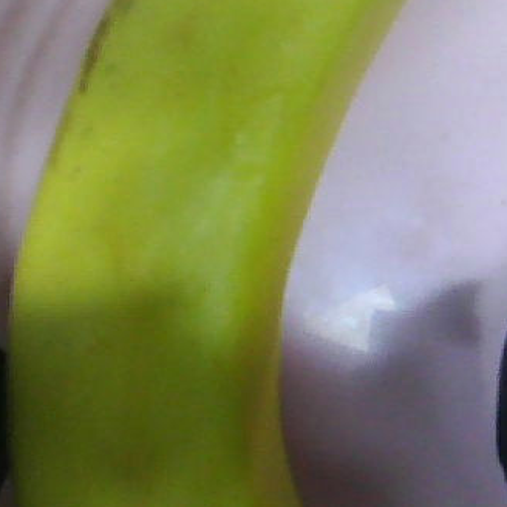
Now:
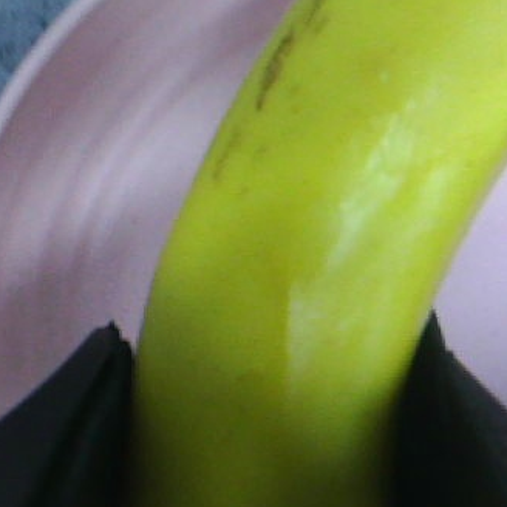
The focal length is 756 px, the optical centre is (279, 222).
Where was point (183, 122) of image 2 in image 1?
out of view
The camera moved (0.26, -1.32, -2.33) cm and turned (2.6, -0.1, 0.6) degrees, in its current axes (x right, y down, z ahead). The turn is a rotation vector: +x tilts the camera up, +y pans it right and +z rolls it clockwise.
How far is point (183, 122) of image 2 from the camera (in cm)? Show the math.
In image 1: out of view, so can't triangulate
Estimated depth ≈ 16.3 cm
